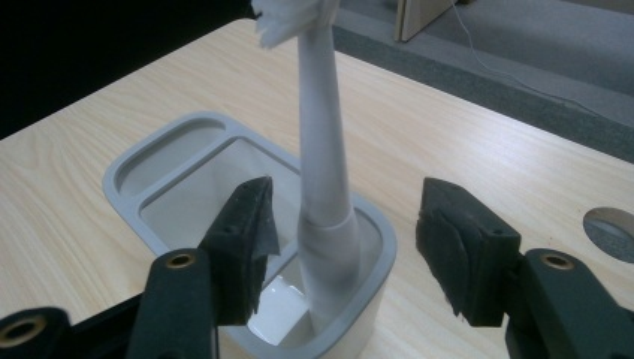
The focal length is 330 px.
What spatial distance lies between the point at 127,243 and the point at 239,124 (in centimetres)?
16.7

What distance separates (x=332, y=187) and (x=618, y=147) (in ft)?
4.769

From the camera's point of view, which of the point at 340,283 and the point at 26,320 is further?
the point at 340,283

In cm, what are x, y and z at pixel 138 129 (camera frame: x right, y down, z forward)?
(-19.9, -5.6, 36.2)

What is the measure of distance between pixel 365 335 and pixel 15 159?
400mm

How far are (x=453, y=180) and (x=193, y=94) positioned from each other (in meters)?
0.309

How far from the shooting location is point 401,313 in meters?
0.222

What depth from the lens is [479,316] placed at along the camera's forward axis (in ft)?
0.241

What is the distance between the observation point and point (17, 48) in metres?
0.567

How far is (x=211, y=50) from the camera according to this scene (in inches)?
17.97

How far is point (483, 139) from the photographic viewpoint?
1.034 ft

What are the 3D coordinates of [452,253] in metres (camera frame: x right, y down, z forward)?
(0.034, 0.018, 0.081)

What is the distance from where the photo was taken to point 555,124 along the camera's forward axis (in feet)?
3.940

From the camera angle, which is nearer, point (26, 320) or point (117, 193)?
point (26, 320)

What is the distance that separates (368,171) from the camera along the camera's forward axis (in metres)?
0.301

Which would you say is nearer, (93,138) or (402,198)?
(402,198)

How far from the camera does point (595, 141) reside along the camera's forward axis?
3.735 feet

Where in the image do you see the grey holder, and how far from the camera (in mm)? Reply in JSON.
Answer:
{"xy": [148, 196], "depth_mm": 157}
